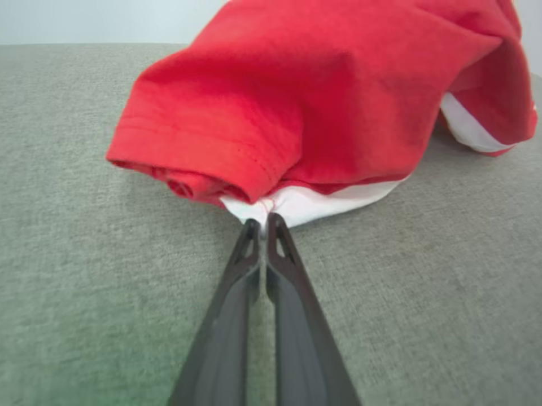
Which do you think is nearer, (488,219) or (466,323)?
(466,323)

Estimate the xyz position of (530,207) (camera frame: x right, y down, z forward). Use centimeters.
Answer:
(17.2, 0.3, 18.4)

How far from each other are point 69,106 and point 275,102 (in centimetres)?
14.3

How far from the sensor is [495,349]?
4.71 inches

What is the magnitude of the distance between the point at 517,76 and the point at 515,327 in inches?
4.70

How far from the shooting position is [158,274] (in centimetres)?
10.8

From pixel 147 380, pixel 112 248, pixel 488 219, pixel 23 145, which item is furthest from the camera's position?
pixel 488 219

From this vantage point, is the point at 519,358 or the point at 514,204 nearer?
the point at 519,358

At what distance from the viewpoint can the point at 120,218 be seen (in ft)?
0.389

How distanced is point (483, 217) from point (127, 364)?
0.639 feet

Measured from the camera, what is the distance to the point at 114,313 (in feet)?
0.316

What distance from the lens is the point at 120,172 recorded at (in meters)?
0.134

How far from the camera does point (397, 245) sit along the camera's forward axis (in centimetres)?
14.0

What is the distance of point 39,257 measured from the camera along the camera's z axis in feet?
0.333

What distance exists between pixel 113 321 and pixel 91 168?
0.256 feet

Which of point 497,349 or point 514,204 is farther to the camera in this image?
point 514,204

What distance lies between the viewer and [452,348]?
0.116m

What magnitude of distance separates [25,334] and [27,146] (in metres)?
0.099

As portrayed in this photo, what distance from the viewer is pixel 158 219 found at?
12.2 centimetres

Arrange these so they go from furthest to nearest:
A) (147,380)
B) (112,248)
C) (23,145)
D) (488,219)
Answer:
(488,219) → (23,145) → (112,248) → (147,380)

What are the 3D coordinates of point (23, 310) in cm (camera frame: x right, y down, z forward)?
(-8.6, 3.8, 9.0)

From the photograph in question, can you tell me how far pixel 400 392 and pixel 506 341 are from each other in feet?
0.200

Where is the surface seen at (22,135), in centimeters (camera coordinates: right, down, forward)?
(-13.5, -3.7, 13.9)
